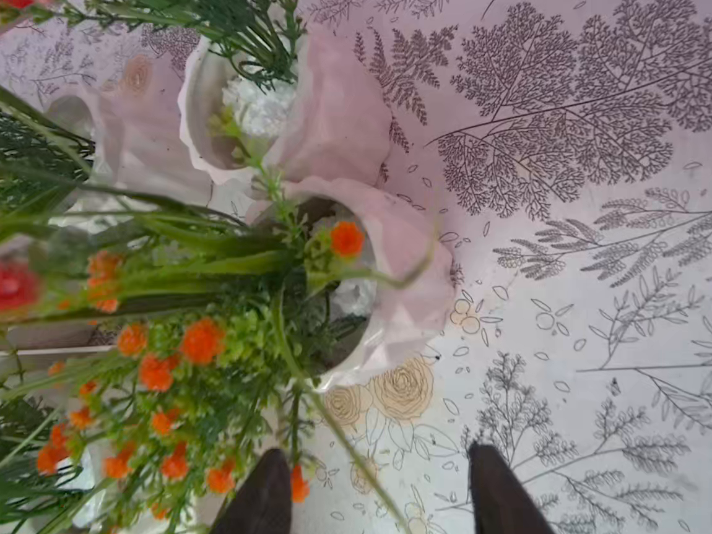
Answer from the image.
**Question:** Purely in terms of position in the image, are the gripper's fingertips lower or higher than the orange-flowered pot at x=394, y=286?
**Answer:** lower

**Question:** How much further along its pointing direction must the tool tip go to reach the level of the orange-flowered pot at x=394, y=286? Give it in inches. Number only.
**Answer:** 2.8

